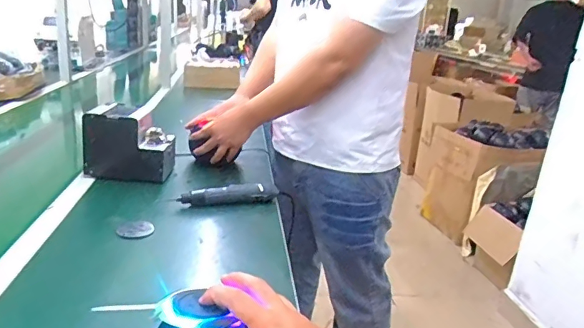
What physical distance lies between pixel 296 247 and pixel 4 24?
65.74 inches

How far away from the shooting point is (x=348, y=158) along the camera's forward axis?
118.6 cm

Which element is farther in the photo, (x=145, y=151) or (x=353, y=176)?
(x=353, y=176)

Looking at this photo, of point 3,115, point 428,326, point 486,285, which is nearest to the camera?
point 3,115

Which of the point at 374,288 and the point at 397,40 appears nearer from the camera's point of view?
the point at 397,40

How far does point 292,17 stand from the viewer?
1152 mm

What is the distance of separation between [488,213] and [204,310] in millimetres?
2506

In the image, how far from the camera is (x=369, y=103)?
1.16m

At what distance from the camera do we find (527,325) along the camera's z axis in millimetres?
2104

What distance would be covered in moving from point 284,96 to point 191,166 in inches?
11.78

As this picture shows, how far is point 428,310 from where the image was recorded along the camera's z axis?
223.1 centimetres

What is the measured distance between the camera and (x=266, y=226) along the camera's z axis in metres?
1.02

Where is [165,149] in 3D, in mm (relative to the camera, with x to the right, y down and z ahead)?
(-285, -32, 1072)

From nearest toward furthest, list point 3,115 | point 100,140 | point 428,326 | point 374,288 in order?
point 100,140 < point 374,288 < point 3,115 < point 428,326

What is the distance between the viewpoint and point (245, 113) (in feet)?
3.61

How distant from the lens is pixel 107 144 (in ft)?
3.36

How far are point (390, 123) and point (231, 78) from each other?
122.9 cm

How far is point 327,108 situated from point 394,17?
0.849ft

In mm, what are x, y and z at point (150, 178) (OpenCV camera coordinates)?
(-314, 32, 1049)

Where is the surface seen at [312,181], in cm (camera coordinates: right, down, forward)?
(5.4, 4.7, 126.2)

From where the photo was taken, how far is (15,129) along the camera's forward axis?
1.63 metres

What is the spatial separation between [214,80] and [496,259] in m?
1.77

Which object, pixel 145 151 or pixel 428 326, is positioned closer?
pixel 145 151
